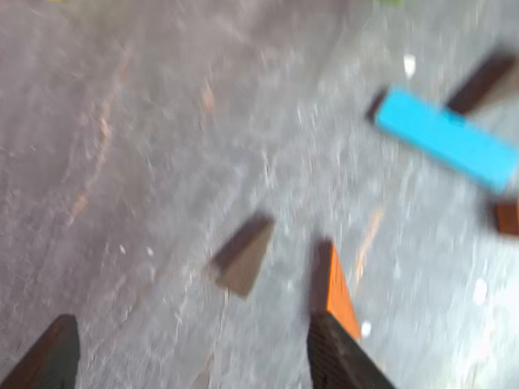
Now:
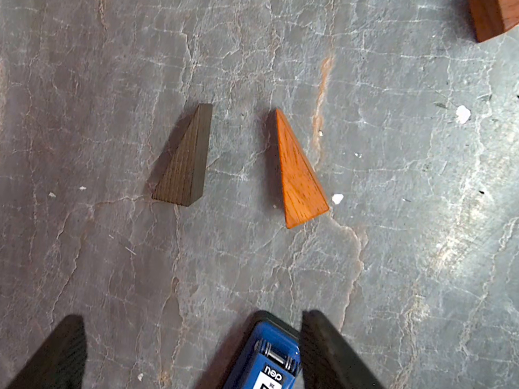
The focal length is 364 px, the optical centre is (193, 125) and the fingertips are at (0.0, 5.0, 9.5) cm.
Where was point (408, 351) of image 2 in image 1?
out of view
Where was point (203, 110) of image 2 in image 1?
[271, 224]
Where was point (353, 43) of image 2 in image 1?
[400, 208]
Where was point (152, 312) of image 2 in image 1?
[184, 380]
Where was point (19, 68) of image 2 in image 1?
[123, 139]
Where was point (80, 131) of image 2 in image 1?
[161, 204]
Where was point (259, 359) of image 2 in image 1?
out of view
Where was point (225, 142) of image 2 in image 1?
[281, 253]
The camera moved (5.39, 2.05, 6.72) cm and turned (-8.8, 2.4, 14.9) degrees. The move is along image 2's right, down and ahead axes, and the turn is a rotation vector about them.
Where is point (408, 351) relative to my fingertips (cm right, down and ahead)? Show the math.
Match in image 1: out of view, so can't triangulate
Depth by eye ≈ 21.2 cm
Right of the camera ≈ 12.6 cm
Down from the camera ≈ 12.4 cm
From the fingertips = (right, down, depth) - fingertips = (12.6, 12.4, 21.2) - (0.0, 5.0, 9.5) = (12.6, 7.4, 11.7) cm
Between the fingers? no
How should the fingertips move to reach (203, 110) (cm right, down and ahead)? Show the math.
Match in image 1: (271, 224)
Lens distortion: small
With the camera's turn undone = (271, 224) rotated by (8.8, -2.4, -14.9) degrees = (269, 146)
Shift in x = 269 - 203 = 66 px
Pixels from centre = 269 - 193 = 76 px
Depth = (focal length · move right - pixels from centre · move ahead) / shift = (364 · 5.39 - 76 · 6.72) / 66 = (1961.96 - 510.72) / 66 = 1451.24 / 66 = 22.0 cm
Right of the camera = (x - centre x) · depth / focal length = (203 - 193) · 22.0 / 364 = 0.6 cm
Down from the camera = (y - centre y) · depth / focal length = (110 - 125) · 22.0 / 364 = -0.9 cm
From the fingertips = (right, down, depth) - fingertips = (0.6, -0.9, 22.0) - (0.0, 5.0, 9.5) = (0.6, -5.9, 12.5) cm
Between the fingers? no
